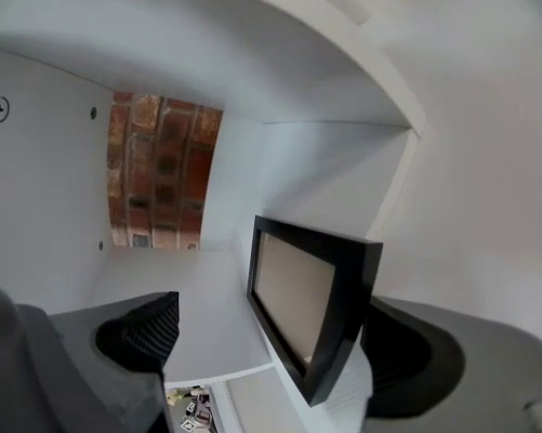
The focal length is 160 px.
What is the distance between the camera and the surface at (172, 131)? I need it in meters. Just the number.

0.262

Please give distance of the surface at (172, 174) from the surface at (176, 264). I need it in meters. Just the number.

0.181

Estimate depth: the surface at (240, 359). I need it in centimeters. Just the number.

15.5

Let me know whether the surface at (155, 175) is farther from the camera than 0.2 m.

Yes.

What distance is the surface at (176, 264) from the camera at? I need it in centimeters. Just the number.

25.6

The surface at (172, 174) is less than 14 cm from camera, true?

No.

